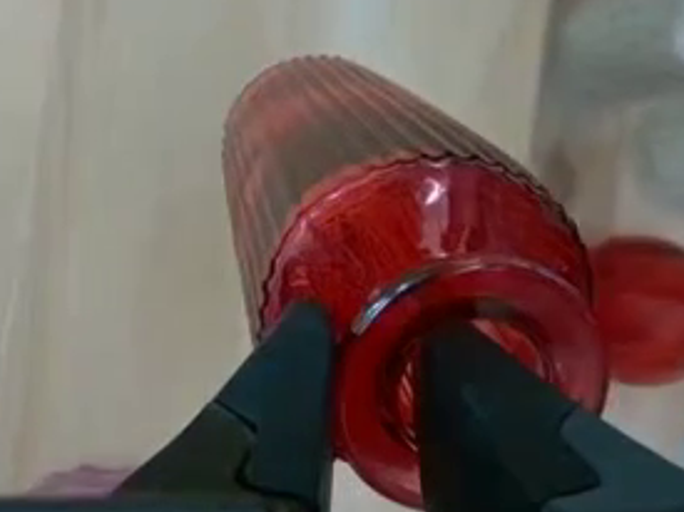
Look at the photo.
- depth reading for the surface at [635, 336]: 34.5 cm
- depth reading for the surface at [252, 401]: 7.6 cm
- depth reading for the surface at [225, 103]: 31.2 cm
- depth reading for the surface at [95, 85]: 30.2 cm
